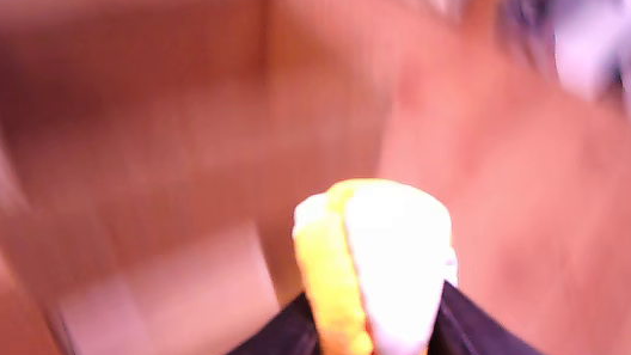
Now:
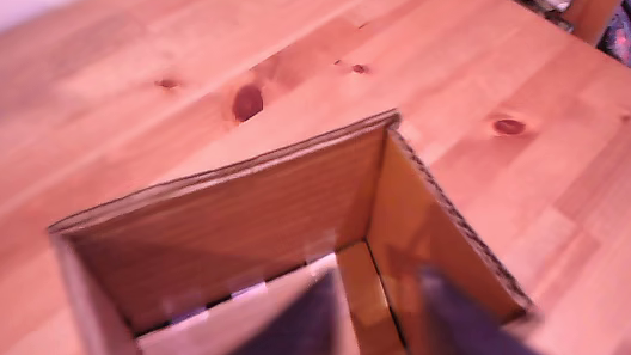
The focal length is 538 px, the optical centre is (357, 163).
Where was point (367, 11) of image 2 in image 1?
hidden
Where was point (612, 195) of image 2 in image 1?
[498, 129]
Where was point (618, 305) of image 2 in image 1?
[503, 209]
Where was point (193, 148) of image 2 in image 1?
hidden
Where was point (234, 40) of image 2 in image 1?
hidden
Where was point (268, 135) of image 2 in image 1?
hidden
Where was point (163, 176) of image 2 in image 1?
hidden
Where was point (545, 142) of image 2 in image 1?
[440, 90]
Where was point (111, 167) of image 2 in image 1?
hidden
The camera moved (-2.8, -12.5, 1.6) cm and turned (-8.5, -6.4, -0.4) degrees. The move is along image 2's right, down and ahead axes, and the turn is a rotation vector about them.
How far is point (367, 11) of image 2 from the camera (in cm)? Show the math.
Match in image 1: hidden, so can't triangulate
Estimated depth ≈ 55.5 cm
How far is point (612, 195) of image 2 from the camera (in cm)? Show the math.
Match in image 1: (498, 129)
Lens distortion: small
Without the rotation = (498, 129) rotated by (8.5, 6.4, 0.4) degrees = (569, 46)
Shift in y = 46 - 195 = -149 px
Pixels from centre = 46 - 163 = -117 px
Depth = (focal length · move down - pixels from centre · move ahead) / shift = (538 · (-12.5) - (-117) · 1.6) / (-149) = (-6725 - (-187.2)) / (-149) = -6537.8 / (-149) = 43.9 cm
